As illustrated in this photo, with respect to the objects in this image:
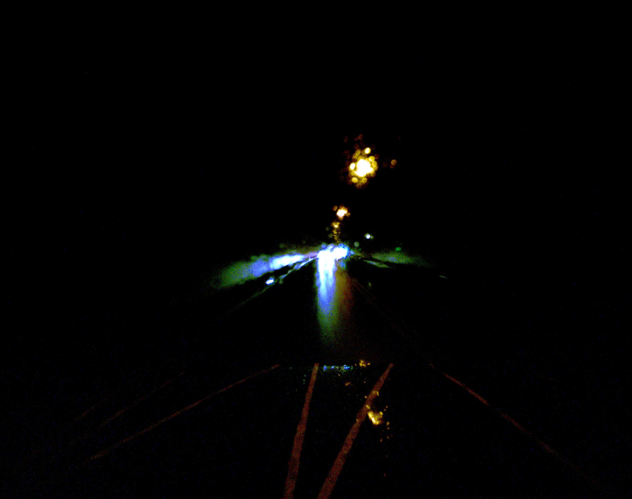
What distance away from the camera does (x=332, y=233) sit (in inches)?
1799

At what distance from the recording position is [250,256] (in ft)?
37.8

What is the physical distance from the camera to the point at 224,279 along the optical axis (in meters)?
8.18

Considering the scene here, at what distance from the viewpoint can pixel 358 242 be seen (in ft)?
160

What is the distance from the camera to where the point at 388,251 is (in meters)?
22.9

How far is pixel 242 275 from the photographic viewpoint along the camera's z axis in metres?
10.0

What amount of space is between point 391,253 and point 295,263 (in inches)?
405

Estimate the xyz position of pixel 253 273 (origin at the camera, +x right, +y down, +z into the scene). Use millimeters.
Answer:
(-3286, 1106, 11519)

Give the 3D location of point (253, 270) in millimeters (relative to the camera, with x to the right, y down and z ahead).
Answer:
(-3325, 974, 11636)

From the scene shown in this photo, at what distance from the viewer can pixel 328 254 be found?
1693 inches

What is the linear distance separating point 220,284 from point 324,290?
13.1 feet

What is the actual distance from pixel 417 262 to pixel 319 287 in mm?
8976

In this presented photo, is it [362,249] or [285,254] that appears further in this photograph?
[362,249]

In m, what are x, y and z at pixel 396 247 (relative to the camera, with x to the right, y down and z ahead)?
(7.30, -0.40, 20.53)

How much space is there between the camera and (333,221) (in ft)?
87.9

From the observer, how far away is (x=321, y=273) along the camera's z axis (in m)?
15.8

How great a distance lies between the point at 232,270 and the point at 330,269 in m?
10.4

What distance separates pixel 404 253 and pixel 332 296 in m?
12.4

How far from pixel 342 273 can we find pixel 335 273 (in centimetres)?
50
